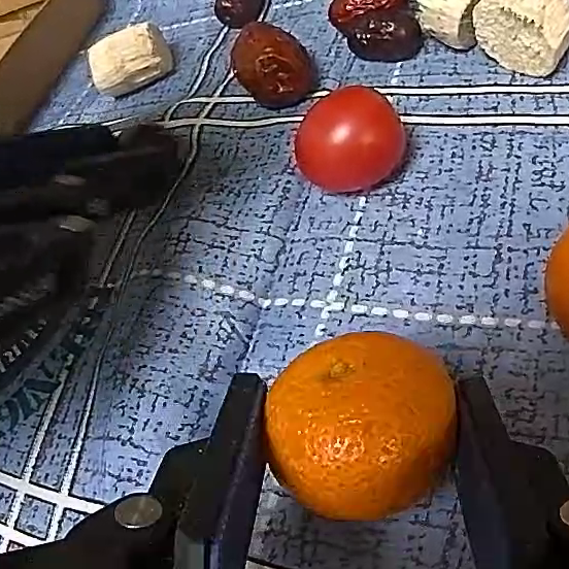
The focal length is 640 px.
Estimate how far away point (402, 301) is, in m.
0.16
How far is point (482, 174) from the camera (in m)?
0.18
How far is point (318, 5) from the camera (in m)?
0.27
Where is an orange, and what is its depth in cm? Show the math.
Location: (359, 415)
Edge pixels: (266, 426), (455, 426)
Span in the image = 455 - 266 = 189 px
Actual span: about 3.2 cm
Distance = focal length * actual span / span in the image = 640 * 3.2 / 189 = 10.8 cm
